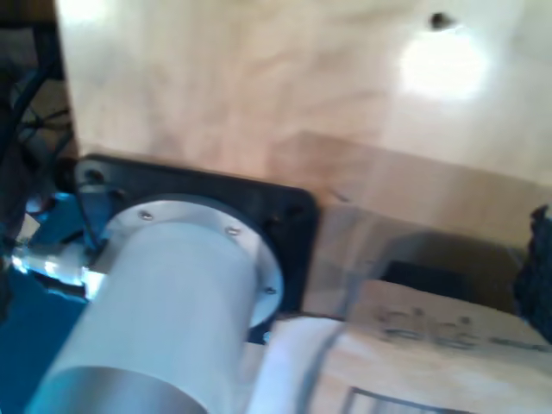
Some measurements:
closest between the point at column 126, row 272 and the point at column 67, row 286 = the point at column 126, row 272
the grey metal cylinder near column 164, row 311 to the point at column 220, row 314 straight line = 1.3 in
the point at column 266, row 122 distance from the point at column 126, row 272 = 4.4 in
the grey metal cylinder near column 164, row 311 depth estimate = 10.3 in
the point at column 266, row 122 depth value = 11.4 in
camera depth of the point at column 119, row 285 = 10.9 in
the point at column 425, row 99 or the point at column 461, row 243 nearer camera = the point at column 425, row 99
